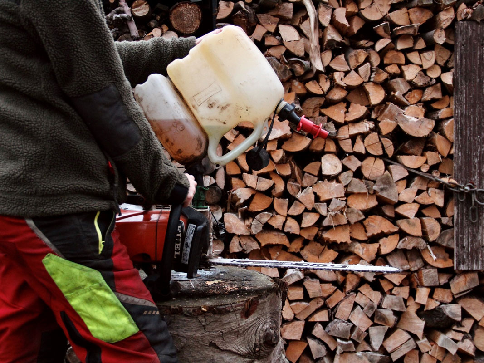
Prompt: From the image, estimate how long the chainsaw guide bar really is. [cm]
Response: 45 cm.

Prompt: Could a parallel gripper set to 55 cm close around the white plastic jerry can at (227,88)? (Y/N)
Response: Y.

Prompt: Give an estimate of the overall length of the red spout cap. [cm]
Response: 7 cm.

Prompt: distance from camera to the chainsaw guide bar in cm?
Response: 150 cm.

